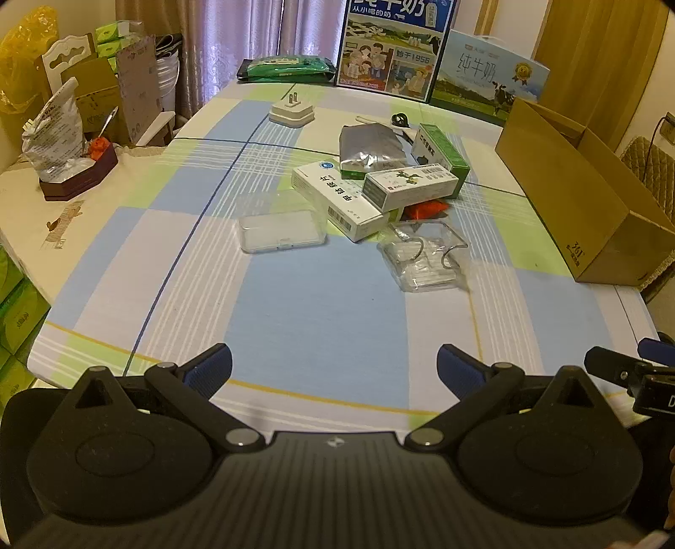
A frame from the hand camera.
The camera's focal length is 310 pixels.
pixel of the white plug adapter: <293, 112>
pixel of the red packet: <425, 209>
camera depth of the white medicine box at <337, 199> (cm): 33
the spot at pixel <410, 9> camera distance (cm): 47
